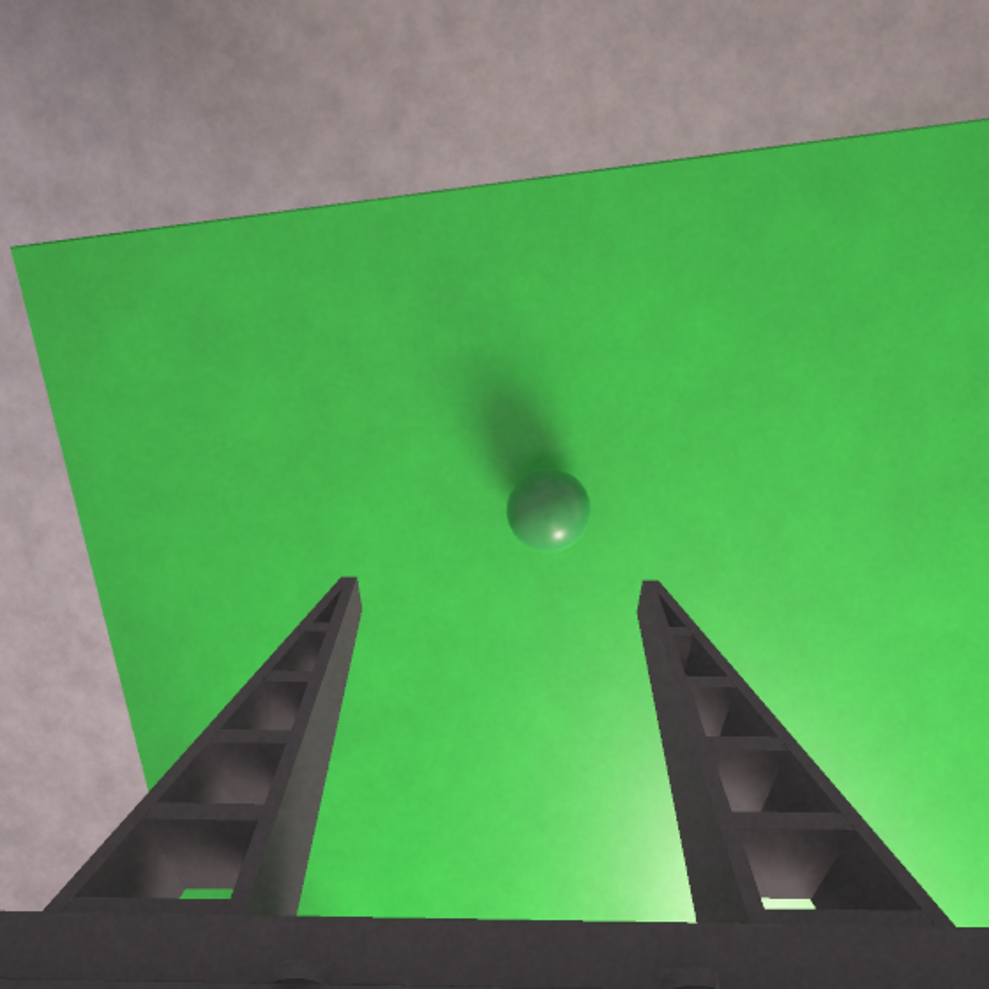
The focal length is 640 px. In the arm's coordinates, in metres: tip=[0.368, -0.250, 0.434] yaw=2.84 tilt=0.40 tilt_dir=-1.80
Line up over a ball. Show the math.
Ball: pixel (548, 509)
Going straight down, the gripper lands at: (516, 415)
Error right in the picture ≈ 0.022 m
Error up in the picture ≈ -0.054 m
Picture right, in the arm's axes = (cos(yaw), sin(yaw)) = (cos(2.84), sin(2.84)) = (-0.955, 0.297)
Picture up, in the arm's axes = (-sin(yaw), cos(yaw)) = (-0.297, -0.955)
Move = error right · picture right + error up · picture up = 0.022 · (-0.955, 0.297) + (-0.054) · (-0.297, -0.955) = (-0.005, 0.058) m
Target = tip + move = (0.368, -0.250) + (-0.005, 0.058) = (0.363, -0.192) m
Distance to move = √((-0.005)² + 0.058²) = 0.058 m
Already lined up (within 0.02 m)? 0.058 ≥ 0.02, so no
